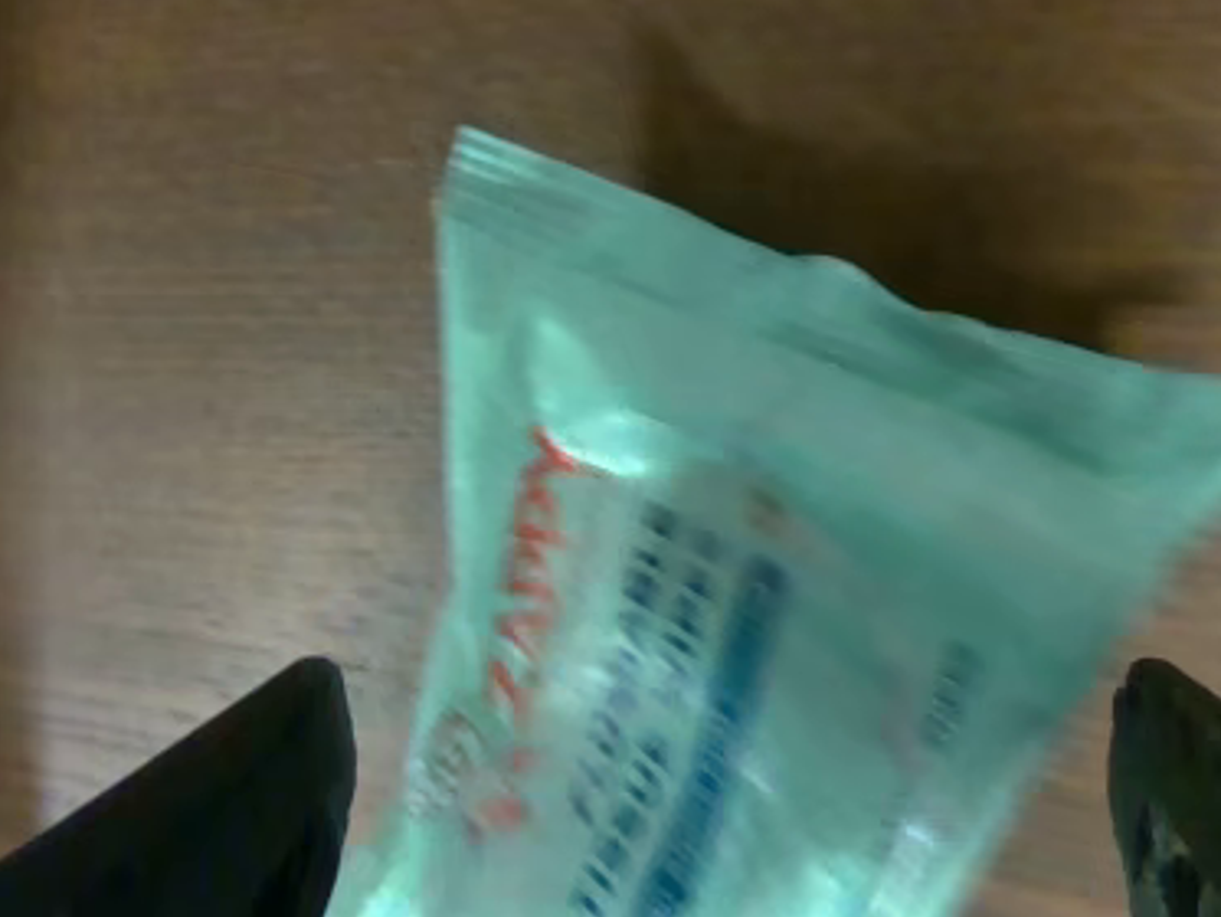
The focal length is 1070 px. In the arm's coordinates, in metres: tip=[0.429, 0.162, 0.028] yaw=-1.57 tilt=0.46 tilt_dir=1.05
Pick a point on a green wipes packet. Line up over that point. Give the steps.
Green wipes packet: pixel (829, 509)
Where the gripper would land: (715, 715)
Offset right in the picture ≈ 0.008 m
Offset up in the picture ≈ 0.019 m
Picture right, in the arm's axes = (cos(yaw), sin(yaw)) = (cos(-1.57), sin(-1.57)) = (0.001, -1.000)
Picture up, in the arm's axes = (-sin(yaw), cos(yaw)) = (1.000, 0.001)
Move = offset right · picture right + offset up · picture up = 0.008 · (0.001, -1.000) + 0.019 · (1.000, 0.001) = (0.019, -0.008) m
Target = tip + move = (0.429, 0.162) + (0.019, -0.008) = (0.448, 0.154) m
Length of the move = √(0.019² + (-0.008)²) = 0.021 m
Lined up to begin with (within 0.02 m)? 0.021 ≥ 0.02, so no
